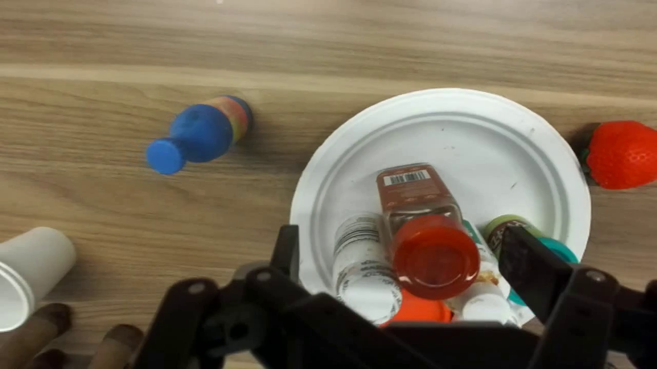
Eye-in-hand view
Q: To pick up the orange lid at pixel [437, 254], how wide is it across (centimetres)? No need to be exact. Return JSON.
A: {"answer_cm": 4}
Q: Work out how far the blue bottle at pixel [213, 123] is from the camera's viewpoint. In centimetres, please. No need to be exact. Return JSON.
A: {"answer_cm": 21}
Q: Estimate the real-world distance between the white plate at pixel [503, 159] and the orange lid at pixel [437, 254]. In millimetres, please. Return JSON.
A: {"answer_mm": 126}
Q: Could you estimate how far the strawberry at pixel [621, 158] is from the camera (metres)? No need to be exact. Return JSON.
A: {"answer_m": 0.23}
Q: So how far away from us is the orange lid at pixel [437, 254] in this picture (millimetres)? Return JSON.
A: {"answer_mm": 187}
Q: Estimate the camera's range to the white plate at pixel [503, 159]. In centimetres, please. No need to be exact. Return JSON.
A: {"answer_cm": 27}
